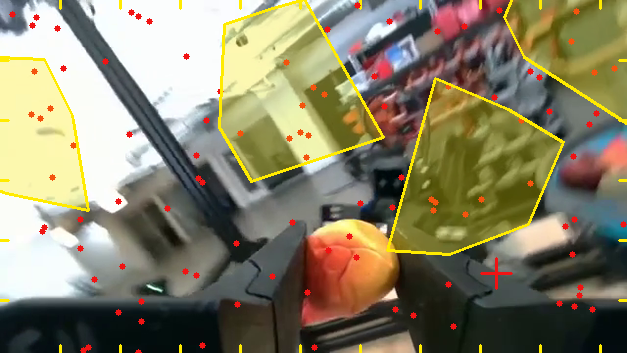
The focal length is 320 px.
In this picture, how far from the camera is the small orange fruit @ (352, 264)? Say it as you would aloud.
nine centimetres
